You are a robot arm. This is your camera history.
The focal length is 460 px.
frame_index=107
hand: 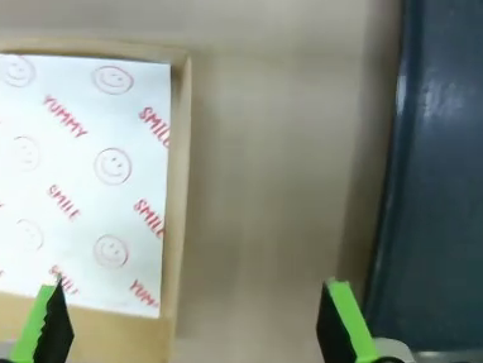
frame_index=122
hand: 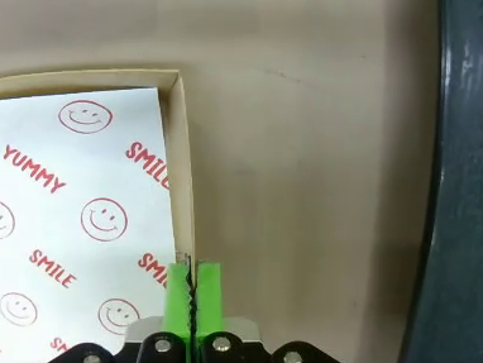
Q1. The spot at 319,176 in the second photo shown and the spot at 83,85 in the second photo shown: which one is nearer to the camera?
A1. the spot at 83,85 in the second photo shown

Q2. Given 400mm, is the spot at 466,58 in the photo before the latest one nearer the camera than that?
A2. yes

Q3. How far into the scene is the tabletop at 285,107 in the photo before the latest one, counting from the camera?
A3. ~202mm

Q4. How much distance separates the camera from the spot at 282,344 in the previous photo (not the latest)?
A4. ~231mm

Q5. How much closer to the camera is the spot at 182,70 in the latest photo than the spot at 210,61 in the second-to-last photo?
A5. 45mm

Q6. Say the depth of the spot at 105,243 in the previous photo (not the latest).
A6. ~219mm

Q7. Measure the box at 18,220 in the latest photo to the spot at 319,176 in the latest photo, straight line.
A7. ~108mm

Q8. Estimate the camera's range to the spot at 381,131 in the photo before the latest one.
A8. ~204mm

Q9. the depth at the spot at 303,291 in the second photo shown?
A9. ~178mm

